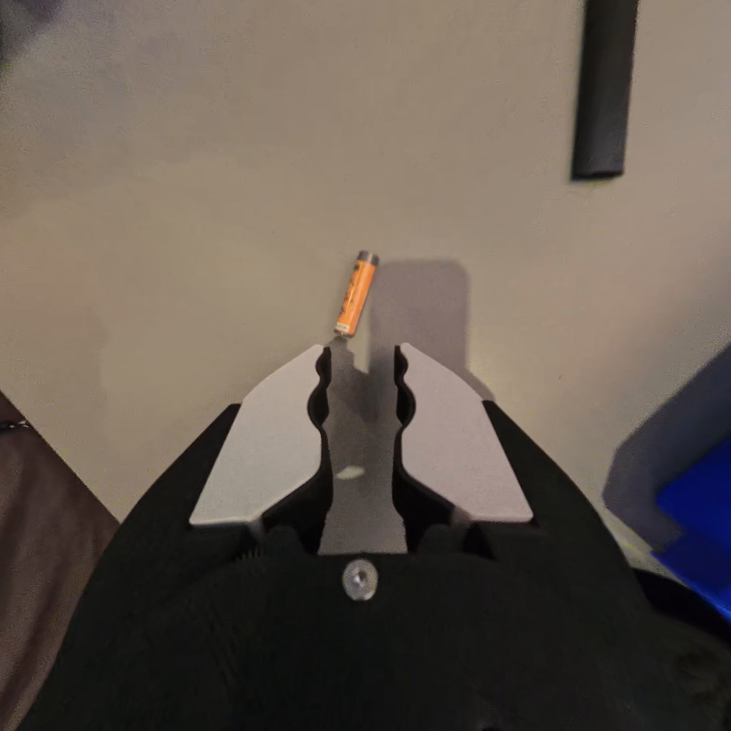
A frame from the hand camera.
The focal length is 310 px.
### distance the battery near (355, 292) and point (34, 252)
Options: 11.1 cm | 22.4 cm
22.4 cm

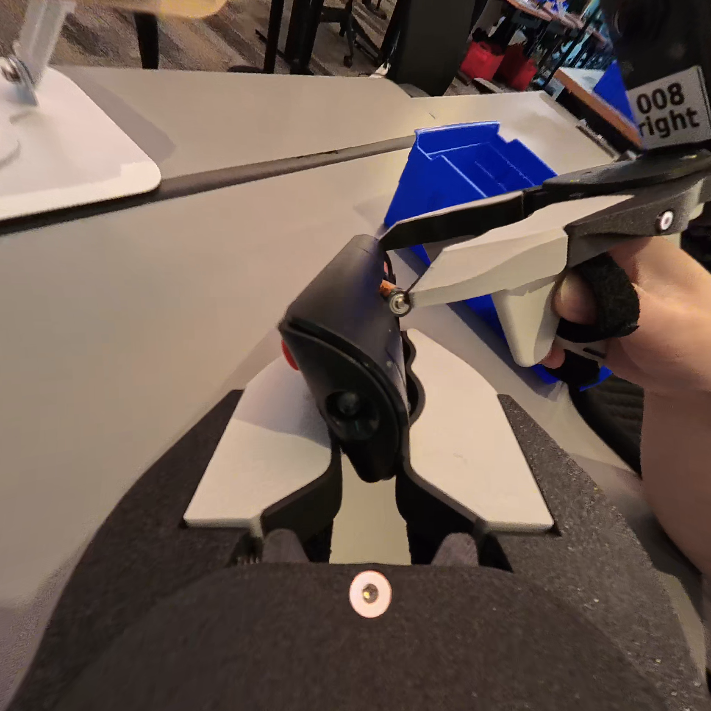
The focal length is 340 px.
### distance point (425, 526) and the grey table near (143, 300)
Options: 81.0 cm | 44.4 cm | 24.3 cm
24.3 cm

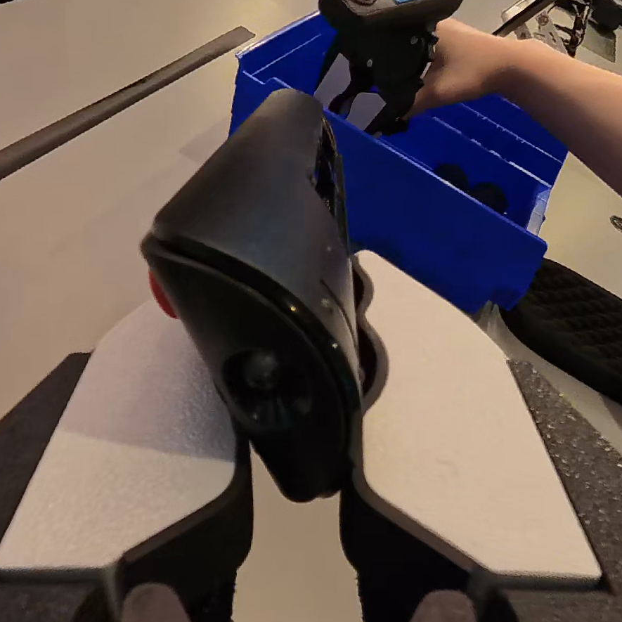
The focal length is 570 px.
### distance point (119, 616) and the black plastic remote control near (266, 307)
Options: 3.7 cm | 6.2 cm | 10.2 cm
3.7 cm

